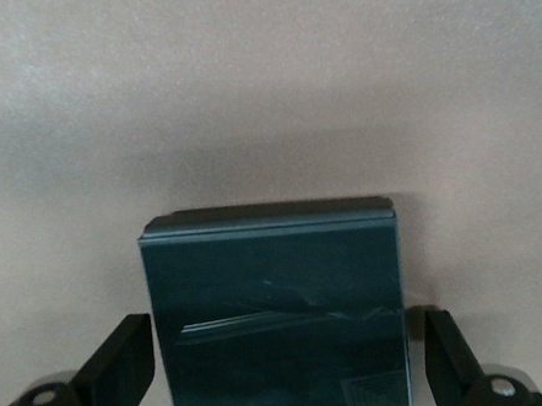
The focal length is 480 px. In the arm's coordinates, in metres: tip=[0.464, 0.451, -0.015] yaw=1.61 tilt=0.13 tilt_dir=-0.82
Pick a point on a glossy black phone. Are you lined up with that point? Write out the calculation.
Glossy black phone: pixel (275, 319)
Spot straight below the gripper: (289, 321)
Error right in the image: about 0.001 m
Error up in the image: about 0.019 m
Image right, in the arm's axes = (cos(yaw), sin(yaw)) = (cos(1.61), sin(1.61)) = (-0.039, 0.999)
Image up, in the arm's axes = (-sin(yaw), cos(yaw)) = (-0.999, -0.039)
Move = error right * image right + error up * image up = 0.001 * (-0.039, 0.999) + 0.019 * (-0.999, -0.039) = (-0.019, 0.000) m
Target = tip + move = (0.464, 0.451) + (-0.019, 0.000) = (0.445, 0.451) m
Length of the move = sqrt((-0.019)^2 + 0.000^2) = 0.019 m
Lined up (within 0.02 m)? 0.019 < 0.02, so yes
